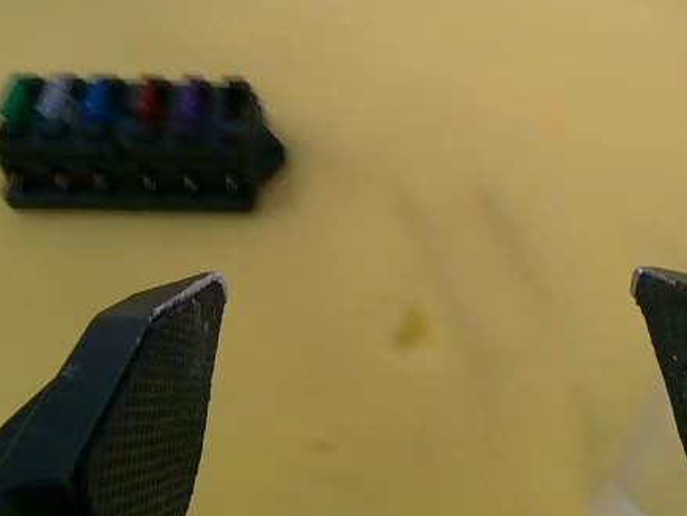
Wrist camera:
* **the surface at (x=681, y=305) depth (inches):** 3.5
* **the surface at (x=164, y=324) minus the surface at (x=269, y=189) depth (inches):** -6.0
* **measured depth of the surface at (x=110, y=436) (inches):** 2.5
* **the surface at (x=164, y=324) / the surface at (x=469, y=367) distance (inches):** 5.2
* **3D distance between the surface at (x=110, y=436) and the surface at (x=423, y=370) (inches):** 5.4
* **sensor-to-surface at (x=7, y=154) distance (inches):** 8.7
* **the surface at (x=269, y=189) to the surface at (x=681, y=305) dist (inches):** 6.5
